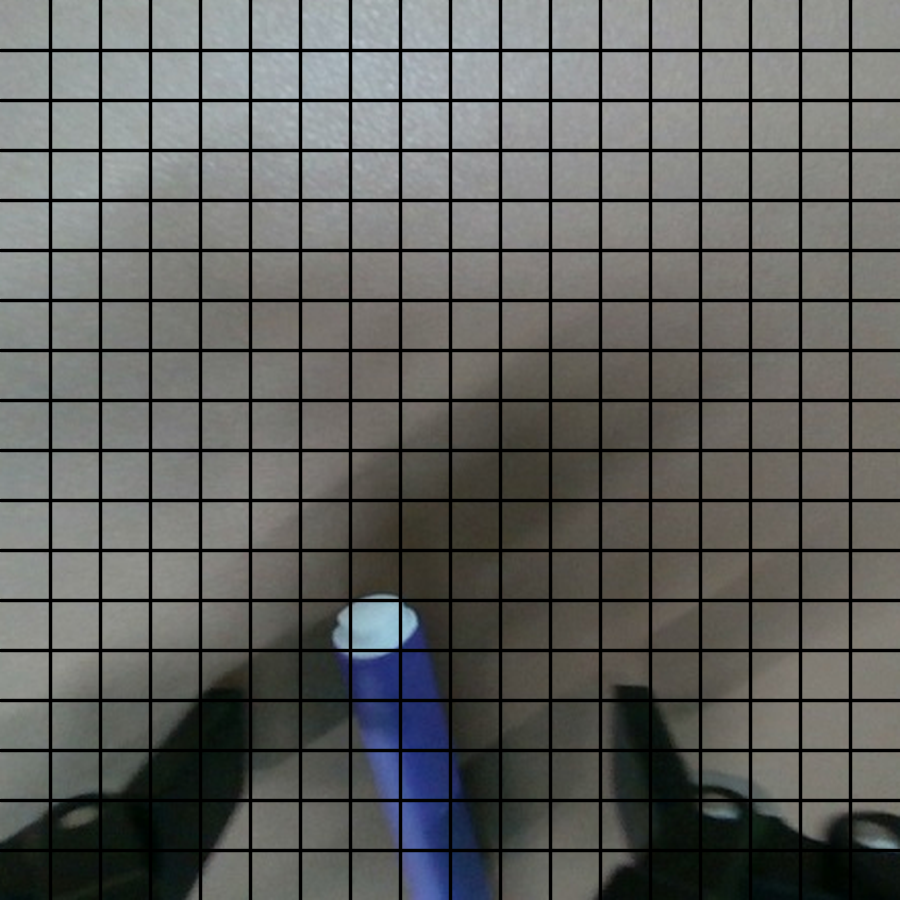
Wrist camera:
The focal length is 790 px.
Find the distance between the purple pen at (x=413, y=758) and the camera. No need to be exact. Roughly 14 cm from the viewpoint.
